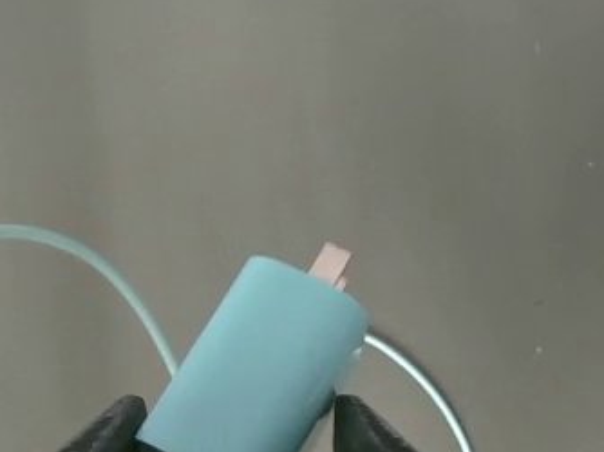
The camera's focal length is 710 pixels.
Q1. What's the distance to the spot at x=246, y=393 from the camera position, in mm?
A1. 123 millimetres

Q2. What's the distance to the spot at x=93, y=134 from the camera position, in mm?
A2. 447 millimetres

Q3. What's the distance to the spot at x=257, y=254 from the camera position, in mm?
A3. 360 millimetres

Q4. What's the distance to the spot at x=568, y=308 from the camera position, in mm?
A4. 261 millimetres

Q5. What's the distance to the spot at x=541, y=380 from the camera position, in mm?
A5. 269 millimetres

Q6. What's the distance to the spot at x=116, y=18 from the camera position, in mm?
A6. 424 millimetres

